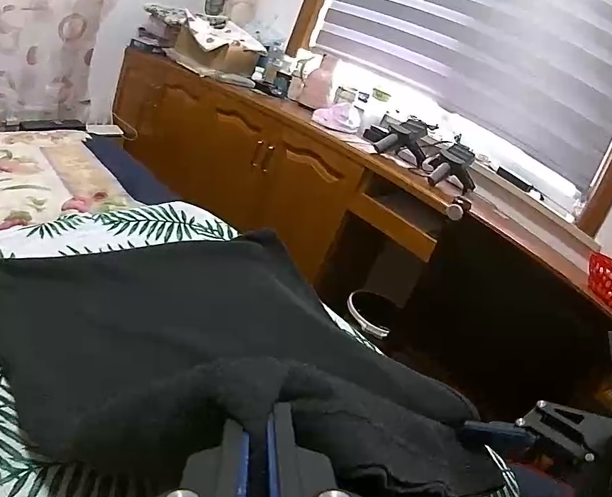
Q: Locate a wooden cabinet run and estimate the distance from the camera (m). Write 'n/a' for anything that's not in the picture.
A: (265, 149), 1.53 m
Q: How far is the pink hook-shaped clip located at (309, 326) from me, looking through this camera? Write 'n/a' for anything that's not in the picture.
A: n/a
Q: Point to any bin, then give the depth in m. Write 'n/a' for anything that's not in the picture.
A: (372, 311), 1.58 m
